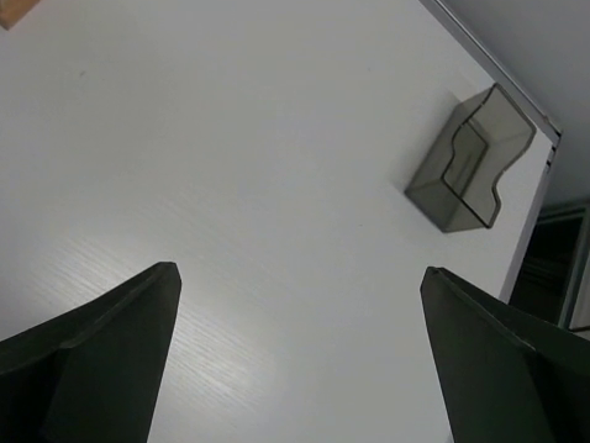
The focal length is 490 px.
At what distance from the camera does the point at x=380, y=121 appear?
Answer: 53.5 cm
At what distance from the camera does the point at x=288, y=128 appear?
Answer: 47.9 cm
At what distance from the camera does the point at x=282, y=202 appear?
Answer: 46.3 cm
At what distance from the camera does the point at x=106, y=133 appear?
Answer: 39.9 cm
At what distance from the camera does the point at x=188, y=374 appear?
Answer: 39.9 cm
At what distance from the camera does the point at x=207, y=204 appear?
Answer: 43.0 cm
